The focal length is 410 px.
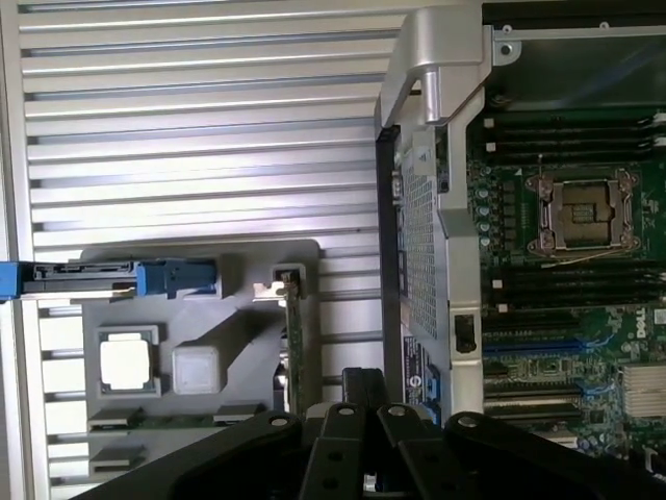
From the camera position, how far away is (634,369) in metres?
0.357

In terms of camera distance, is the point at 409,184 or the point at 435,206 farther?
the point at 409,184

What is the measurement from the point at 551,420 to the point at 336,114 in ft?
1.097

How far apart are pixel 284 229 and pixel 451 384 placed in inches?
8.53

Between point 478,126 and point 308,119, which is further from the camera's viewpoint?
point 308,119

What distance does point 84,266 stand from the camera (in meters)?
0.225

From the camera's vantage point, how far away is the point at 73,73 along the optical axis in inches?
14.70

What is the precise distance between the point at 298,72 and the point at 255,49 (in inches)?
1.74

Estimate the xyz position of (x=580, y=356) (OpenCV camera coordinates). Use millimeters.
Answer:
(219, 91, 362)

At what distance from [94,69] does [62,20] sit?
2.06 inches

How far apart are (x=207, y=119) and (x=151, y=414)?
27.4 cm

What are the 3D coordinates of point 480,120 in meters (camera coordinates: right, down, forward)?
(0.125, -0.114, 0.350)

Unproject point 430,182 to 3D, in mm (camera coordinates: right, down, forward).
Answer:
(56, -41, 237)

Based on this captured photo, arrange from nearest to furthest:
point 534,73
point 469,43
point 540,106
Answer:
1. point 469,43
2. point 534,73
3. point 540,106

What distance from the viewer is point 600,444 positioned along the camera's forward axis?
36.4cm

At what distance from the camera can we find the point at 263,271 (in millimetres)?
372

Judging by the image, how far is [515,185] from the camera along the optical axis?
35.6 cm

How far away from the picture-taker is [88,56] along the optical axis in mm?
373

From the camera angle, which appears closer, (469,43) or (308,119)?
(469,43)

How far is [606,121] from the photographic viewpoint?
1.166ft

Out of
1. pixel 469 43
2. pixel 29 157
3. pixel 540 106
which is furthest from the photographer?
pixel 29 157

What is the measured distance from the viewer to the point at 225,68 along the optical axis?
0.374m

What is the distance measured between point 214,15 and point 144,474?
15.62 inches
